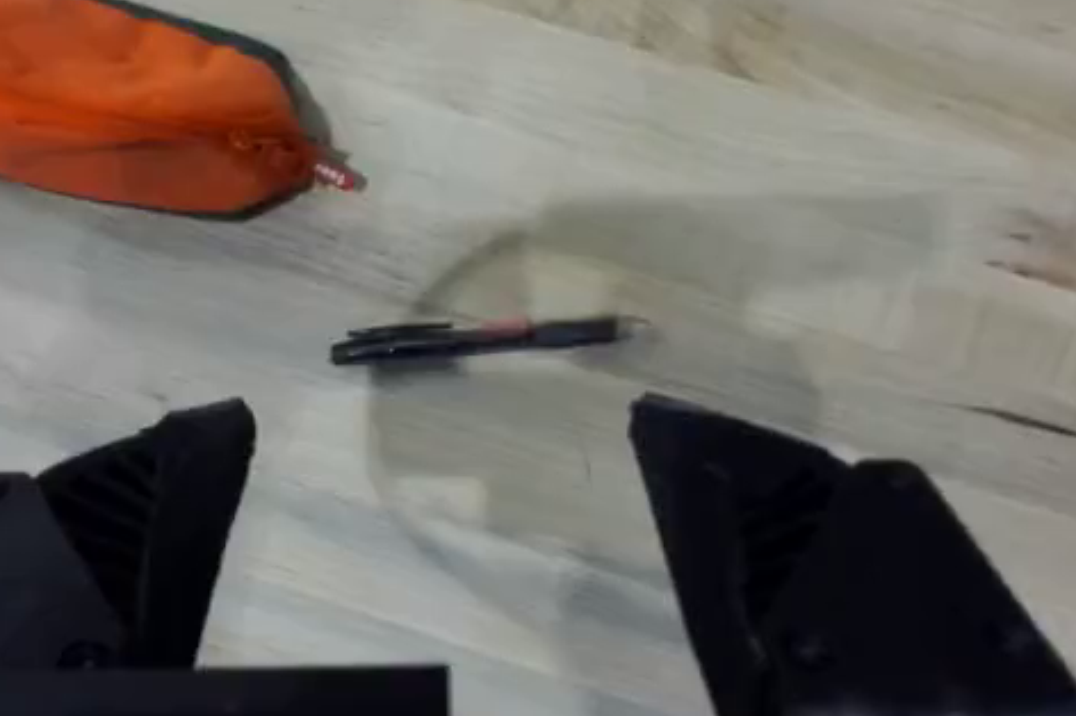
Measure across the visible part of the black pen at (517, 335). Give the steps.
Real span ≈ 13.5 cm
Edges: (333, 348), (635, 327)
Span in the image = sqrt((635 - 333)^2 + (348 - 327)^2) = 303 px
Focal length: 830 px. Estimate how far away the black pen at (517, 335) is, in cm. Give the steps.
Depth = focal length * real span / span in the image = 830 * 13.5 / 303 = 37.0 cm
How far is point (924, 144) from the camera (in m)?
0.347
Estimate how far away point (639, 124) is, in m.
0.357
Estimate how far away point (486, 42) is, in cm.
35.9
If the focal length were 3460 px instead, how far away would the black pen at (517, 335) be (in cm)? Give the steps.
Depth = focal length * real span / span in the image = 3460 * 13.5 / 303 = 154.2 cm
